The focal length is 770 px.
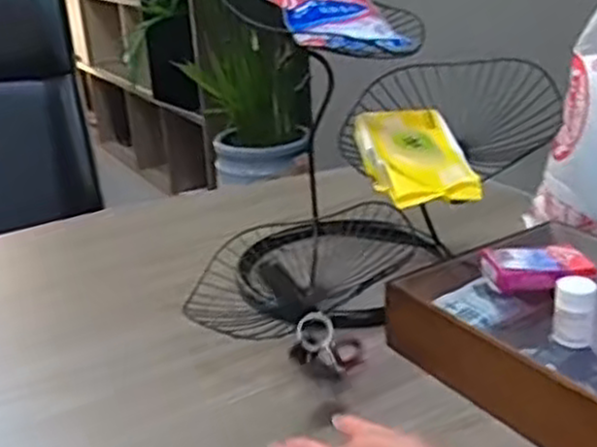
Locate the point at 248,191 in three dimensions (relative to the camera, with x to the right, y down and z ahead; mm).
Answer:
(-72, -46, 1095)

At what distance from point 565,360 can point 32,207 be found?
166.0cm

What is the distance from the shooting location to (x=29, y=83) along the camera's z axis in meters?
2.004

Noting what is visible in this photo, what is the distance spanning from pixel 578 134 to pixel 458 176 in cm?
19.0

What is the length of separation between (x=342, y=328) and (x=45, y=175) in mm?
1469

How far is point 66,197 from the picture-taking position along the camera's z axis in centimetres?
200.3

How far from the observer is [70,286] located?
1.067 metres

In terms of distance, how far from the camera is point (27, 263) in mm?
1091

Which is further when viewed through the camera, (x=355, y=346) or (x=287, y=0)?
(x=287, y=0)

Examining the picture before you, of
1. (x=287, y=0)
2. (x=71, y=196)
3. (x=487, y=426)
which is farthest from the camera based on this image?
(x=71, y=196)

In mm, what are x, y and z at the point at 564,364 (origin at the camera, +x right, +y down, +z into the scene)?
(220, 116, 636)

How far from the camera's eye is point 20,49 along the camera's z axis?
78.74 inches

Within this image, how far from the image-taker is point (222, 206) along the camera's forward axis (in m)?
1.098

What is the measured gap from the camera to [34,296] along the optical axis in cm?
106.5

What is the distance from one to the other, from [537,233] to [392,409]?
39.6 centimetres

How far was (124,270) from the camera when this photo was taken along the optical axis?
42.08 inches

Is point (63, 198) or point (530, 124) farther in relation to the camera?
point (63, 198)

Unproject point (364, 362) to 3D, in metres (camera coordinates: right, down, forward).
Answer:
(0.062, 0.131, 0.728)

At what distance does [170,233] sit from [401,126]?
39.8cm

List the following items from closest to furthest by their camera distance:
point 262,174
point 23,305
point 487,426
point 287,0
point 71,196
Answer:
point 487,426 < point 287,0 < point 23,305 < point 71,196 < point 262,174

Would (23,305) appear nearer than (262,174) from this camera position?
Yes

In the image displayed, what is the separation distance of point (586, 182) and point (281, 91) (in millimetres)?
1679

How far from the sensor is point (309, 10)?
32.35 inches
